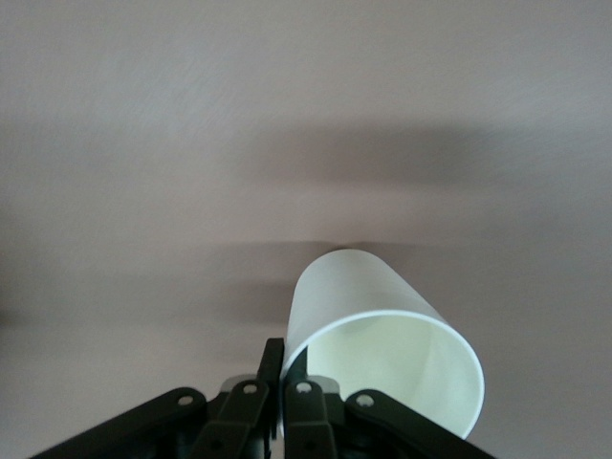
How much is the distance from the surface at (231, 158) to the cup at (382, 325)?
Approx. 126 millimetres.
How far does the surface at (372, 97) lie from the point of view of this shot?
Approx. 192 millimetres.
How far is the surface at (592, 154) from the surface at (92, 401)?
Approx. 338 millimetres.
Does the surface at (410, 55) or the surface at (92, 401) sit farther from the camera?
The surface at (92, 401).
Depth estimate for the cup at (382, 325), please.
Approx. 212 millimetres.
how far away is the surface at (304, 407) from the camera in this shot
Approx. 109 millimetres.
